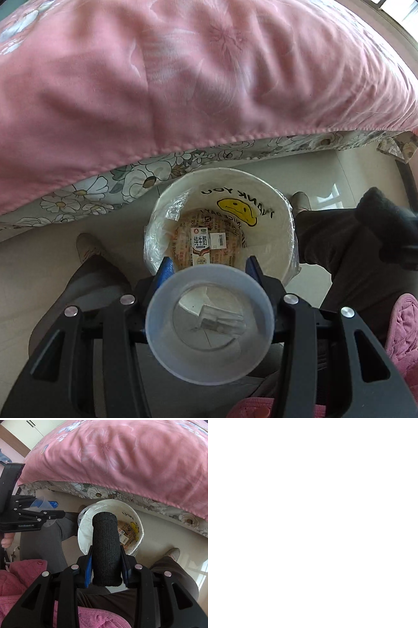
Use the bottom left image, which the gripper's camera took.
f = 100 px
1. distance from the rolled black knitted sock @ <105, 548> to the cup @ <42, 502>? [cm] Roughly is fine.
19 cm
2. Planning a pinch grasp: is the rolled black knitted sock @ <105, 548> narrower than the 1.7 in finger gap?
Yes
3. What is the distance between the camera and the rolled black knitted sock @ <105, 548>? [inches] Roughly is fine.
4 in
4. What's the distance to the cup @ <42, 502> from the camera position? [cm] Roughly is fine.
19 cm
